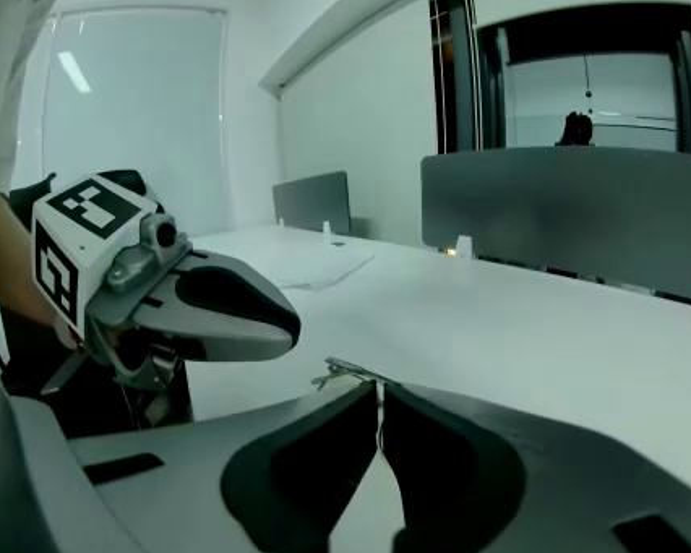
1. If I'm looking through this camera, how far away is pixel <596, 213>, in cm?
It's 30.2 centimeters away.
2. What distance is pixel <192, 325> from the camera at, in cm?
Roughly 14.0 centimeters.
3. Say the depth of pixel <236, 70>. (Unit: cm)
I'd estimate 136.0 centimeters.
